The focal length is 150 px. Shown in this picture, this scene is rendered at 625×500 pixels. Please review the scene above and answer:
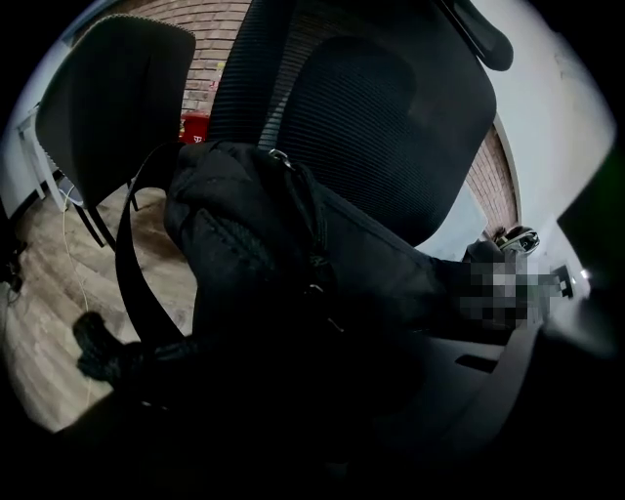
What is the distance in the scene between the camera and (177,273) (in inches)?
19.75

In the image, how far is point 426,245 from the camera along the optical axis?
50.0 cm

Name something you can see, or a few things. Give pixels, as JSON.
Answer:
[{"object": "black bag", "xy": [254, 233]}]
